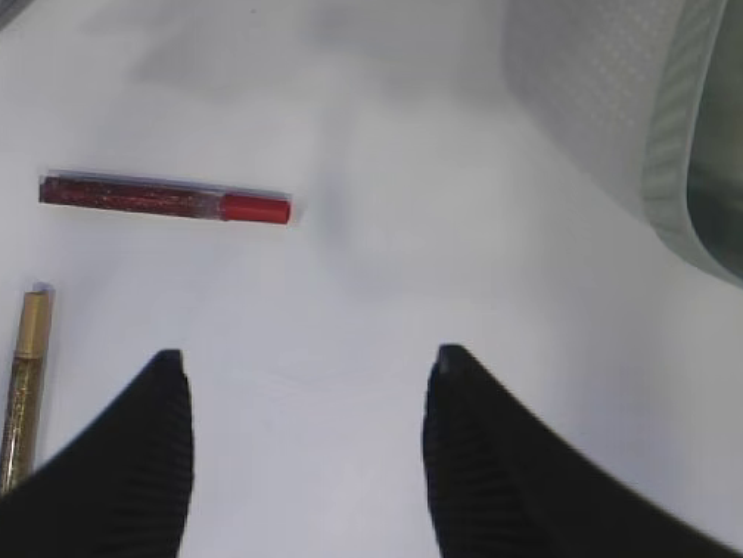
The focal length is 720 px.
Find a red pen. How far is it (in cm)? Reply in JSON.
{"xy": [164, 198], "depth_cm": 35.9}
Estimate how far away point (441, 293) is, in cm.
34.6
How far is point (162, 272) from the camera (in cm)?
36.8
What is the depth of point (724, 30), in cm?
32.6
